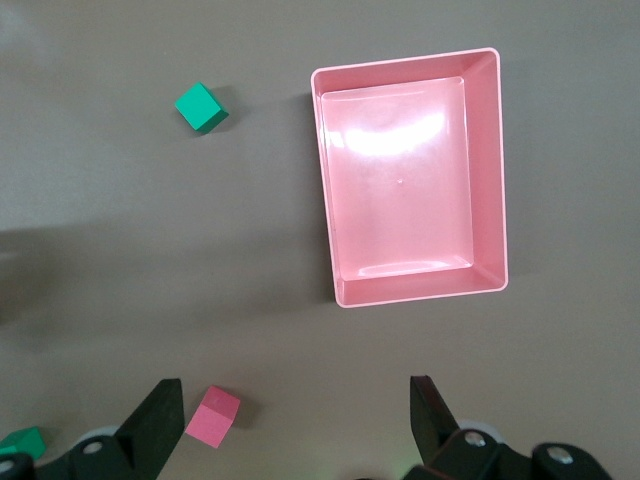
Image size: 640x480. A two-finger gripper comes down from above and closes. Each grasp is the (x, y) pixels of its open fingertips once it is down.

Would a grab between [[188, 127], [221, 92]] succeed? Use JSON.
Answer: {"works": true}

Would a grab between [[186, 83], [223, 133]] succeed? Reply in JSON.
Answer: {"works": true}

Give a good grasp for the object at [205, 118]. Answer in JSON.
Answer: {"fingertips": [[186, 124], [222, 94]]}

